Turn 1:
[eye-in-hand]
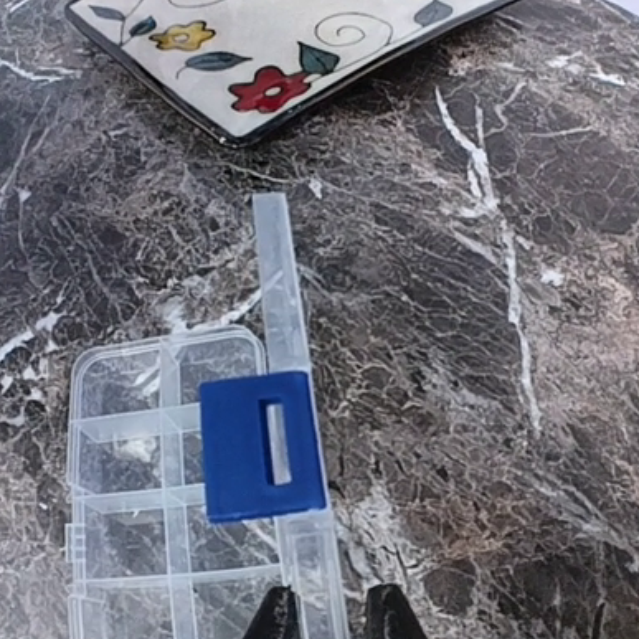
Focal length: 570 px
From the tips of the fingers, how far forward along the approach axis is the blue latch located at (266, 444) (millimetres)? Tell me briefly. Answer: Roughly 13 millimeters.
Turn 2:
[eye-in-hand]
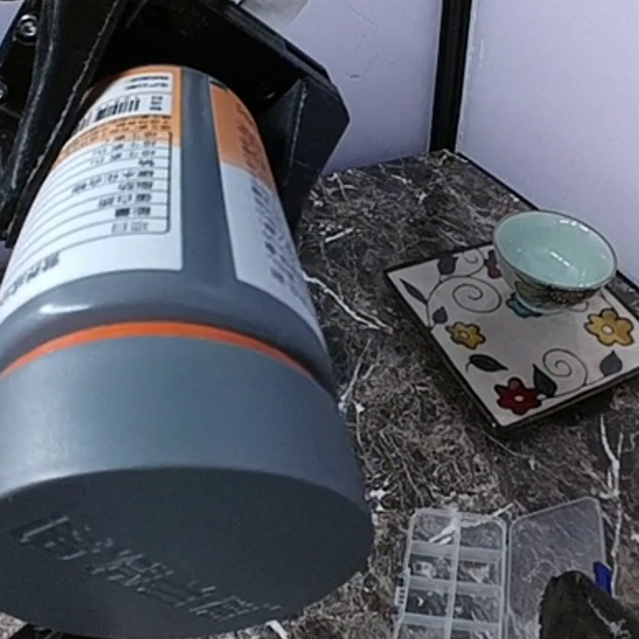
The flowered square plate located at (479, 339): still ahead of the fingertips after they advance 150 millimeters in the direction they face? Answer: yes
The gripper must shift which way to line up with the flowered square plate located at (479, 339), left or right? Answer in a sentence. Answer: I'm going with right.
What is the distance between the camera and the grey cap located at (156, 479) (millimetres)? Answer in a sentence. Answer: The depth is 46 millimeters.
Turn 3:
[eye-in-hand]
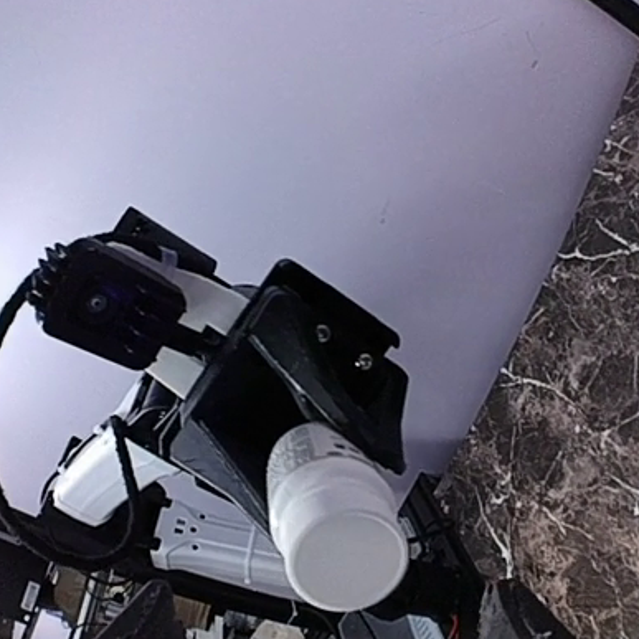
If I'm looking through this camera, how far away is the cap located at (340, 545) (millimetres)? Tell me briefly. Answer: About 118 millimeters.
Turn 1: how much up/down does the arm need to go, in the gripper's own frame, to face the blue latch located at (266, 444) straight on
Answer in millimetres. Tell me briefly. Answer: About 28 millimeters up.
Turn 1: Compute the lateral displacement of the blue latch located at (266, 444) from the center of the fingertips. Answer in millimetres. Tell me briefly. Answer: Should be 11 millimeters to the left.
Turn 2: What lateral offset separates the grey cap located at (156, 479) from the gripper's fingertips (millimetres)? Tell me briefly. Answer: Around 16 millimeters to the left.
